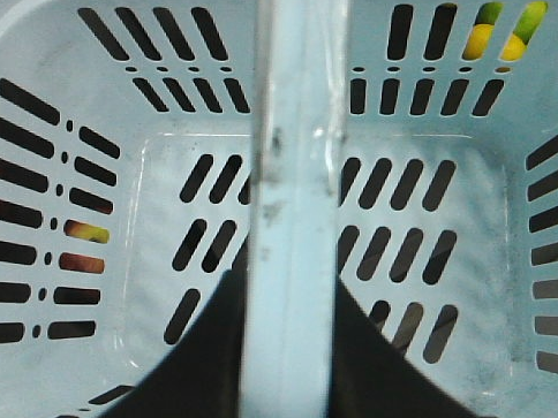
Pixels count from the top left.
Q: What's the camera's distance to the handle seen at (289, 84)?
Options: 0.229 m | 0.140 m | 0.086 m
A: 0.086 m
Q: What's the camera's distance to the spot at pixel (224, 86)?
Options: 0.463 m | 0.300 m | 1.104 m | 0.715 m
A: 0.300 m
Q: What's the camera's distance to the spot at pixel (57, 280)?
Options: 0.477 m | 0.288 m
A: 0.288 m
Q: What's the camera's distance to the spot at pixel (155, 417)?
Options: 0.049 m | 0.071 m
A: 0.071 m
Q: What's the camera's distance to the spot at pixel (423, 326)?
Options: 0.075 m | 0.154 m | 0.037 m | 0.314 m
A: 0.314 m
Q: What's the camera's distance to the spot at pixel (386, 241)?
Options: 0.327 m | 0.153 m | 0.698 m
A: 0.327 m
